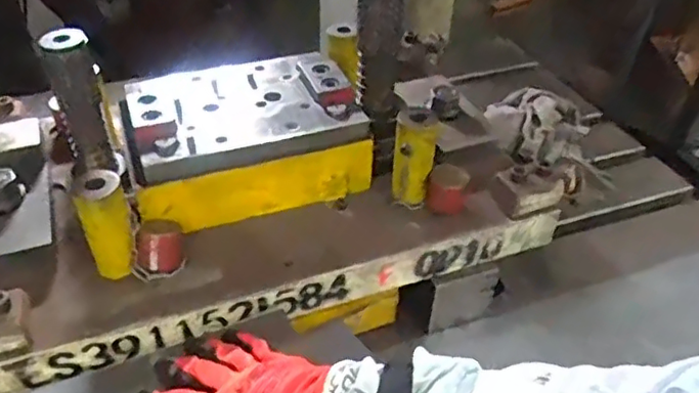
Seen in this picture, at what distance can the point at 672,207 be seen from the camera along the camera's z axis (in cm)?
88.6

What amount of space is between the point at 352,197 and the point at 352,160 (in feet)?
0.145

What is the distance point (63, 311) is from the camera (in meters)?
0.546

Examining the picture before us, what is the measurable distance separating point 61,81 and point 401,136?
31.5 cm

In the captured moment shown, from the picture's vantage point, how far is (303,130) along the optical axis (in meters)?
0.618

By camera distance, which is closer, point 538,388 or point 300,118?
point 538,388

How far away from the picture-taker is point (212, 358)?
0.490m

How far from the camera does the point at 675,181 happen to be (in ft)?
3.087

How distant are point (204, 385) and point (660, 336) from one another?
0.524 m

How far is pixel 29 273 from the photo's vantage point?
0.554m

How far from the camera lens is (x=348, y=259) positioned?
64.1cm

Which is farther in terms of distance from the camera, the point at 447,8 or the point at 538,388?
the point at 447,8

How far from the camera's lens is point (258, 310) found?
22.84 inches

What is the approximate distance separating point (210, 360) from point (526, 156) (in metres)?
0.579

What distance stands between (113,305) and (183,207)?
0.368 ft

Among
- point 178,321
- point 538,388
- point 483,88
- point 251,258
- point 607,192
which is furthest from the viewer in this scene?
point 483,88

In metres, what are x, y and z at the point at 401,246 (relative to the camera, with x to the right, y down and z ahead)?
(0.054, 0.051, 0.655)

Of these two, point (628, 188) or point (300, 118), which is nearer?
point (300, 118)

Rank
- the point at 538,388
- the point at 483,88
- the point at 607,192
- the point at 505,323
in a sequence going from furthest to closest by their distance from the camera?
the point at 483,88 → the point at 607,192 → the point at 505,323 → the point at 538,388

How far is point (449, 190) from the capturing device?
0.650 metres

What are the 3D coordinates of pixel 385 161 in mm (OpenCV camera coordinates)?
(39, -39, 699)

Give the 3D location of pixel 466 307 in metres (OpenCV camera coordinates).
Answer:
(0.127, 0.121, 0.692)

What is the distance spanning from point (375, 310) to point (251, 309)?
0.167 m
